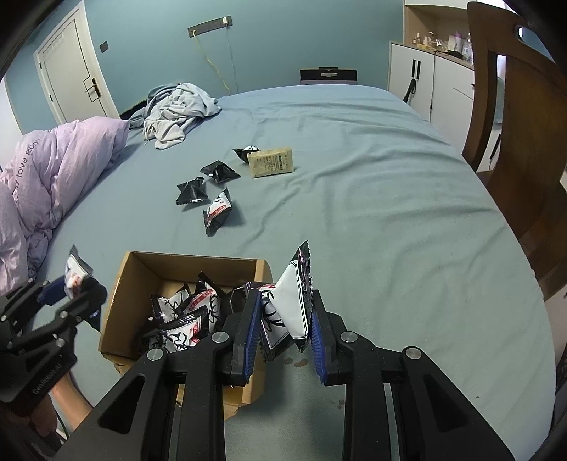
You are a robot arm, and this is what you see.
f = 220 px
- camera-nearest of the point at <123, 97> and the point at <293, 228>: The point at <293, 228>
- the point at <463, 179> camera range: 0.34 meters
- the point at <235, 234> distance from lens: 0.32 meters
- camera-to-point at <292, 143> distance: 0.45 meters
- depth to the point at <286, 222>: 0.32 meters
